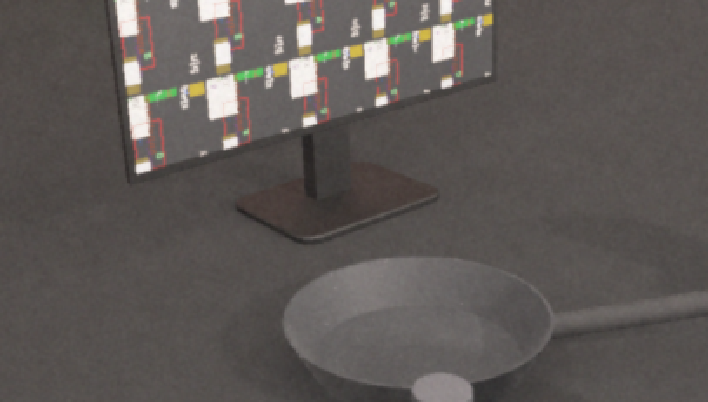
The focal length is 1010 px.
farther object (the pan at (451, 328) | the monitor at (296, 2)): The monitor.
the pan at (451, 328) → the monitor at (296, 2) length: 42 centimetres.
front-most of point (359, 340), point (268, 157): Point (359, 340).
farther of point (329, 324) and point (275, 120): Point (275, 120).
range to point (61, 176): 141 centimetres.
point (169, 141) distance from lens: 110 centimetres.
